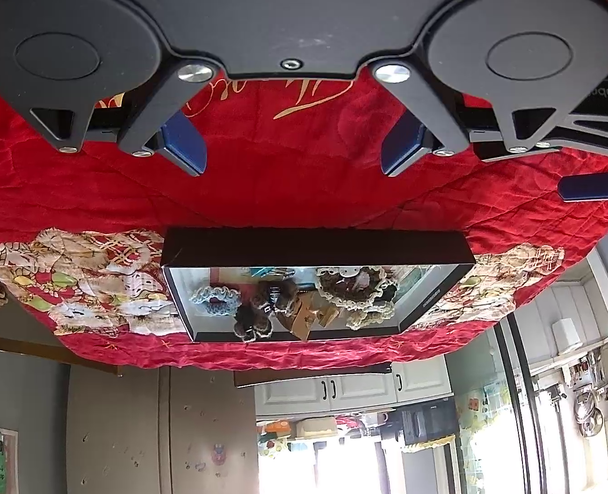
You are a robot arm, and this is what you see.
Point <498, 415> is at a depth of 173.7 cm.
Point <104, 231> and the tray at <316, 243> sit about 20.4 cm from each other.
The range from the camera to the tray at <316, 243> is 31.0 cm.
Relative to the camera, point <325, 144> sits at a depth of 23.3 cm.
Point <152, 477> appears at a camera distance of 109.4 cm.
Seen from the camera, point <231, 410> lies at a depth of 136.4 cm.
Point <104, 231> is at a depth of 28.1 cm.
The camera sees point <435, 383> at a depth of 203.0 cm.
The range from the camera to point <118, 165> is 22.3 cm.
